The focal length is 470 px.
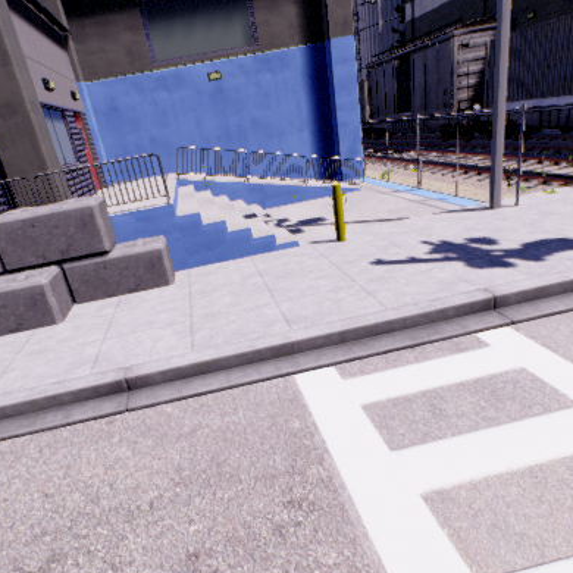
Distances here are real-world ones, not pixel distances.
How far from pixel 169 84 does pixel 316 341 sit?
15.5 metres

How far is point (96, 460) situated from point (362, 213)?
10558mm

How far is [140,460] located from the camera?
4.52 m

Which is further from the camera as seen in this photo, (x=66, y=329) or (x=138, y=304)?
(x=138, y=304)

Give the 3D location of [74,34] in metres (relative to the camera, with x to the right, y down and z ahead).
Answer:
(-7.44, -8.60, 17.52)

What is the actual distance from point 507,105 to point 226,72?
37.3 feet

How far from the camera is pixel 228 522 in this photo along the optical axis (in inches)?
141

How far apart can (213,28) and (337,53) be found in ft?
15.1

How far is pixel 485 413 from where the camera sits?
450 centimetres

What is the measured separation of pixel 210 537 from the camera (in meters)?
3.45

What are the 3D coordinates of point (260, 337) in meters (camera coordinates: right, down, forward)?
(-0.35, 0.72, 6.30)

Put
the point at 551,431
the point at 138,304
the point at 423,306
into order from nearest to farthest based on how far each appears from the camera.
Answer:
the point at 551,431, the point at 423,306, the point at 138,304

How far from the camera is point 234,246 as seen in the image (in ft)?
34.5

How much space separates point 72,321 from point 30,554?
5.27 metres

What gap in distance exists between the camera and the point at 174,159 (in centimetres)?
1926

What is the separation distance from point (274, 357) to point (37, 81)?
10.5 m

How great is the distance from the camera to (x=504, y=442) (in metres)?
4.06

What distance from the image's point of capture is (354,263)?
8902 millimetres

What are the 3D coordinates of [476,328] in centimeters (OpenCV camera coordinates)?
(244, 58, 613)

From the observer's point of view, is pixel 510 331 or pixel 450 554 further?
pixel 510 331

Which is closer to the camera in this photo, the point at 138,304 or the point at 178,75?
the point at 138,304

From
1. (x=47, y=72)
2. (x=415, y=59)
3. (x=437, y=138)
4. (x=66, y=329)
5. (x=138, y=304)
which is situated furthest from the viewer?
(x=437, y=138)

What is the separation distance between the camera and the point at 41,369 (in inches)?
252
